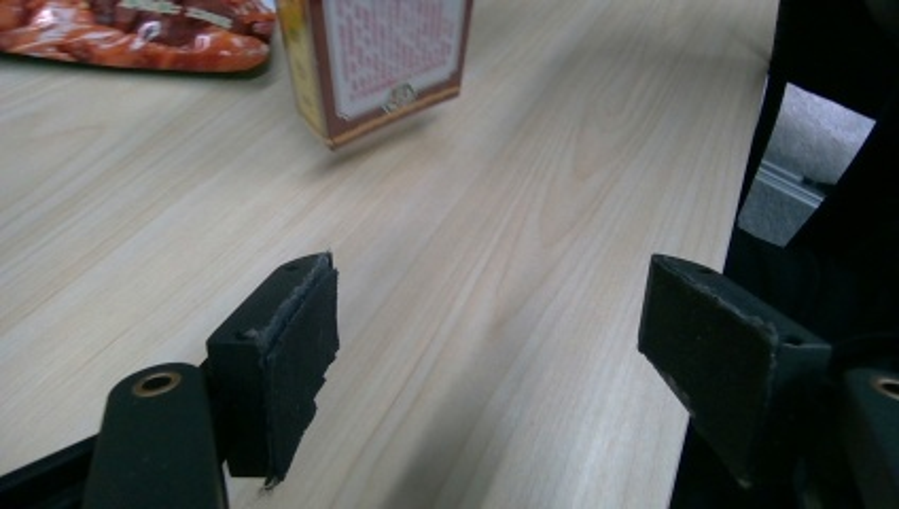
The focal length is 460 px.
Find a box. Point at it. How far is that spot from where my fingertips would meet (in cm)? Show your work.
Where the fingertips would meet: at (491, 281), depth: about 11.2 cm
Box: at (376, 49), depth: about 14.9 cm
Forward = object depth - fingertip depth = 14.9 - 11.2 = 3.7 cm
Right of the fingertips: about -3.4 cm
Down from the fingertips: about -7.3 cm
Straight-line distance = sqrt(forward^2 + right^2 + down^2) = sqrt(3.7^2 + (-3.4)^2 + (-7.3)^2) = 8.9 cm
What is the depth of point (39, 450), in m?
0.116
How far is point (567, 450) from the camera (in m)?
0.137
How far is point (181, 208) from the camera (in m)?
0.160
